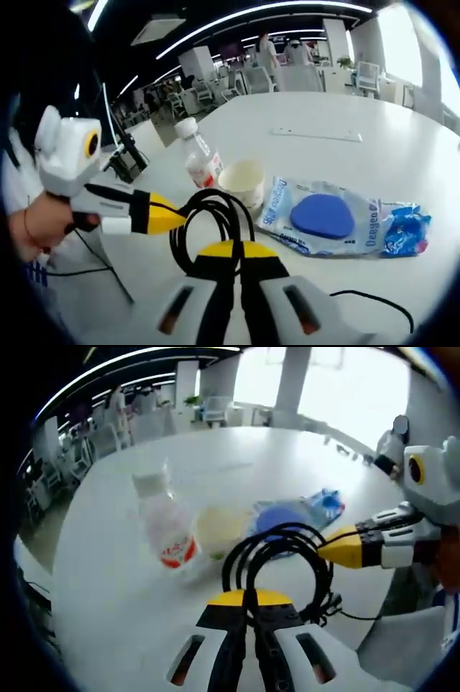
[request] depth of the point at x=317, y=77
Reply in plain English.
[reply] 40.7 in from the camera.
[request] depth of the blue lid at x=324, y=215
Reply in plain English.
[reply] 8.1 in from the camera.
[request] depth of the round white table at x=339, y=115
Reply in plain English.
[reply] 18.2 in from the camera.
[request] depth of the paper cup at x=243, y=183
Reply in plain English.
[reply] 8.7 in from the camera.
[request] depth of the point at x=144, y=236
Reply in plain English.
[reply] 11.3 in from the camera.
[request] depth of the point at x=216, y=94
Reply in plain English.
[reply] 125.2 in from the camera.
